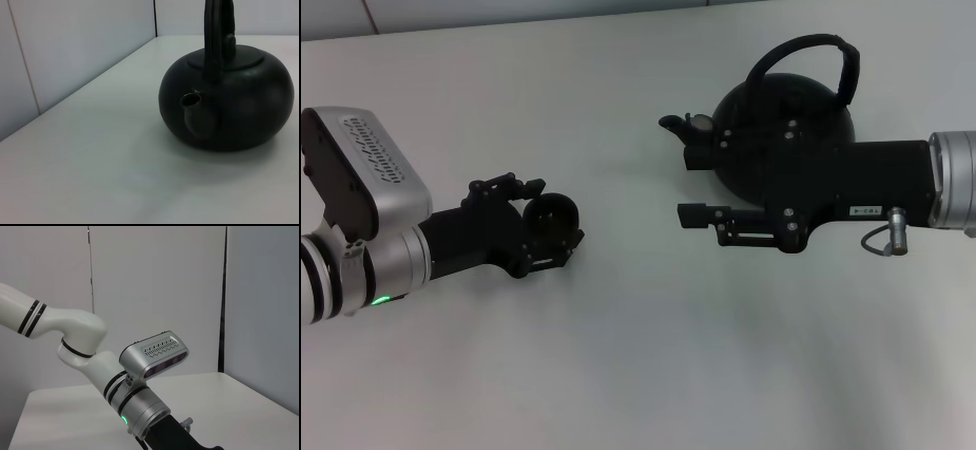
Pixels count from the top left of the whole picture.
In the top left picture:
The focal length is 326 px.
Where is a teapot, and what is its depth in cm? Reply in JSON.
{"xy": [234, 105], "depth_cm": 28.8}
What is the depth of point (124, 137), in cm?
39.2
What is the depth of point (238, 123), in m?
0.294
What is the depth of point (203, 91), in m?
0.293
